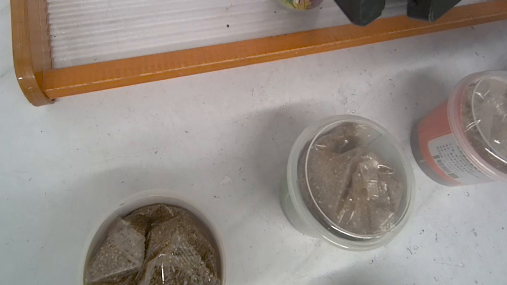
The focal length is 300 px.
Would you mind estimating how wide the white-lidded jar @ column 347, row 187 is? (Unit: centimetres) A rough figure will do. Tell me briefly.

The width of the white-lidded jar @ column 347, row 187 is 7 centimetres.

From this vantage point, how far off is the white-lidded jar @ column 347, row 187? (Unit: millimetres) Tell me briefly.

The distance between the lens and the white-lidded jar @ column 347, row 187 is 180 millimetres.

